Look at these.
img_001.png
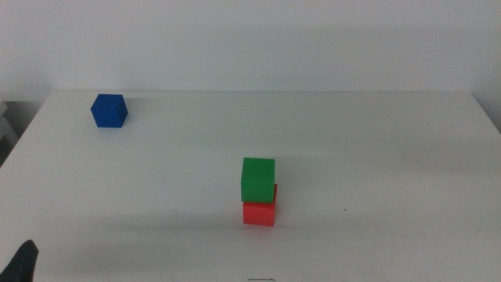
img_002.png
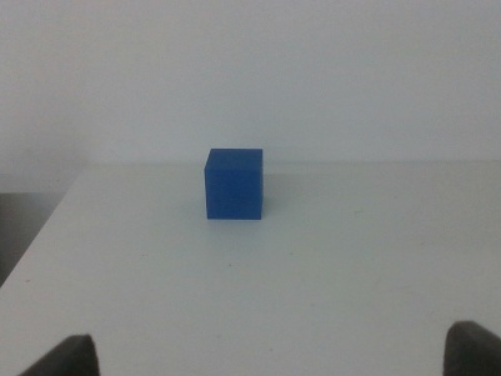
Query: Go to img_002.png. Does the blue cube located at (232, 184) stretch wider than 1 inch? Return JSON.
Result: {"answer": true}
